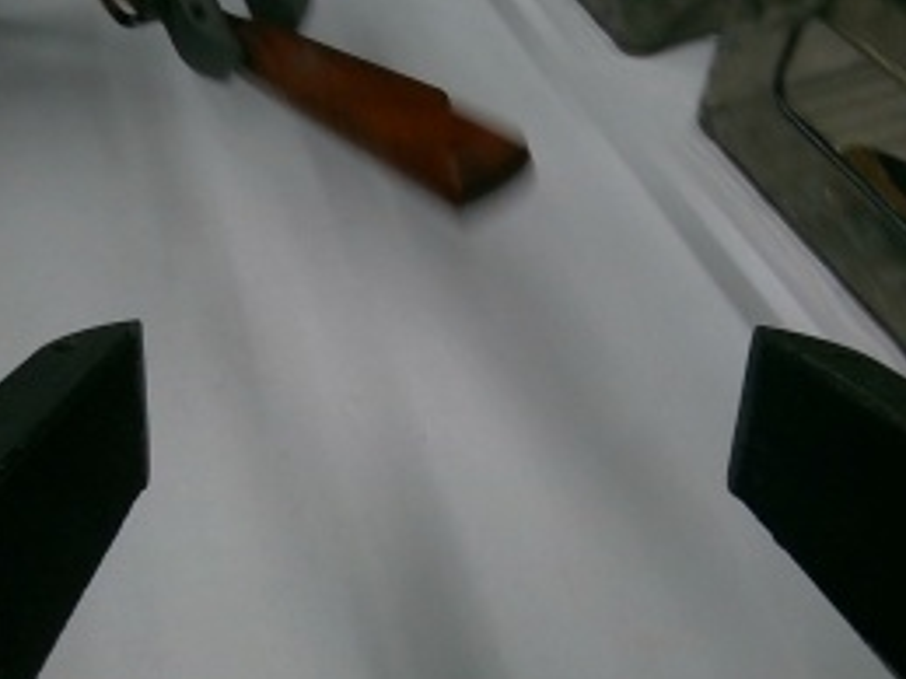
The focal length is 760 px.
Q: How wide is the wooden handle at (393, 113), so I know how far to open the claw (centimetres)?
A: 1.5 centimeters
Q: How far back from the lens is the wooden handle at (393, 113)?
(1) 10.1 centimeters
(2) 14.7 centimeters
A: 2
